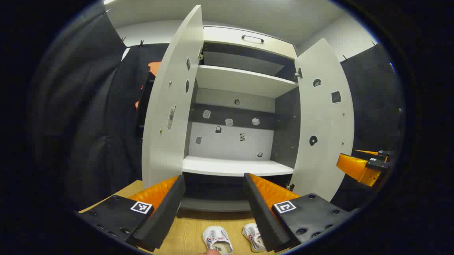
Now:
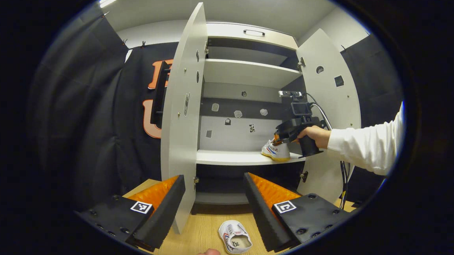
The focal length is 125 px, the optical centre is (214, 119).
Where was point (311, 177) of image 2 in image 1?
[297, 189]
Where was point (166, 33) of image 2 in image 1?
[165, 33]
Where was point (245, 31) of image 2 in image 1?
[243, 37]
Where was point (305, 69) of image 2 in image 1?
[301, 80]
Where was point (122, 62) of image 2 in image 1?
[118, 60]
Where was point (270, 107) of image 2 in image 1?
[263, 116]
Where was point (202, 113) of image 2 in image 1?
[192, 120]
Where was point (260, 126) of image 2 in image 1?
[251, 136]
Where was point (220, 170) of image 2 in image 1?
[208, 177]
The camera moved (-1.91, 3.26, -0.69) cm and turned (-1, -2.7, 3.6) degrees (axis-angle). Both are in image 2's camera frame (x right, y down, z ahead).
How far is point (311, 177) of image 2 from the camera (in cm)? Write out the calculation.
Match in image 1: (297, 189)
Lens distortion: too large to triangulate
Depth: about 33.2 cm
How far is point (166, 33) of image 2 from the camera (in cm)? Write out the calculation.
Match in image 1: (165, 33)
Lens distortion: too large to triangulate
Depth: about 91.3 cm
